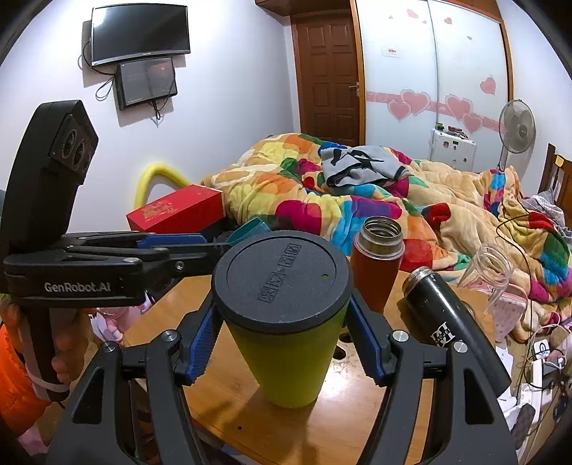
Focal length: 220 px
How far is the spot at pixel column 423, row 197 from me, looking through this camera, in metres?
Somewhere near 0.629 metres.
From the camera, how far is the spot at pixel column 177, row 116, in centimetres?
The spot at pixel column 177, row 116 sits about 124.6 centimetres away.
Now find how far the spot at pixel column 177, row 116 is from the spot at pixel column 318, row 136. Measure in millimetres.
Around 1992 millimetres.
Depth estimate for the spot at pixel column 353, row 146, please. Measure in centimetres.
About 256.8 centimetres from the camera.
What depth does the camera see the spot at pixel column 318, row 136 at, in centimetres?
It's 273.4 centimetres away.
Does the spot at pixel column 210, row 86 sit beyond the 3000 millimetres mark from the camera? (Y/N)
N
